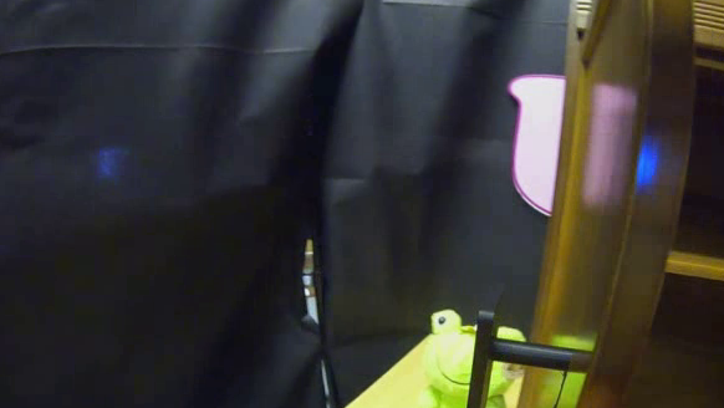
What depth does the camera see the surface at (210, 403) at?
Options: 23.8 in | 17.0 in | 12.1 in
23.8 in
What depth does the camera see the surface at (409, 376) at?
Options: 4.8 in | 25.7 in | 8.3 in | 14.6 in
25.7 in
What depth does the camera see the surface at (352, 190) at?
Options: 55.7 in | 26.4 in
26.4 in
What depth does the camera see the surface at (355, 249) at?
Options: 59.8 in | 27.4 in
27.4 in
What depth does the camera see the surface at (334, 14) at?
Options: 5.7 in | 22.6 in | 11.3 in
22.6 in
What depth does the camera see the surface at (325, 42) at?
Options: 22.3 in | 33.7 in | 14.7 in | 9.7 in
22.3 in
